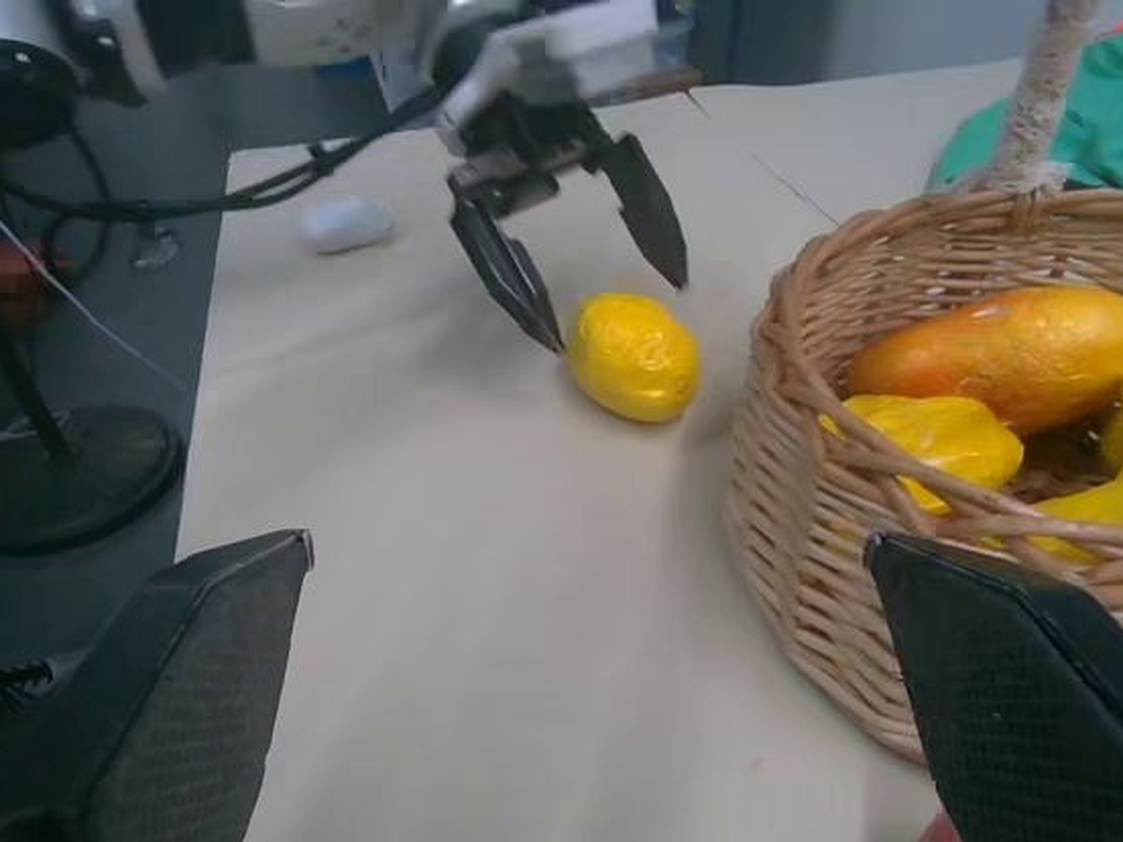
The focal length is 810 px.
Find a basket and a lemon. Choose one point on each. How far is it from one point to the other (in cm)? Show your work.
Basket: pixel (810, 493), depth ≈ 22.9 cm
Lemon: pixel (633, 356), depth ≈ 34.1 cm
Gap across the image ≈ 6.8 cm
Depth gap = 34.1 - 22.9 = 11.2 cm
Distance = sqrt(gap across the image^2 + depth gap^2) = sqrt(6.8^2 + 11.2^2) = 13.1 cm
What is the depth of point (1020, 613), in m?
0.072
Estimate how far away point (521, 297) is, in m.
0.351
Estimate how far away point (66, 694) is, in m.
0.061
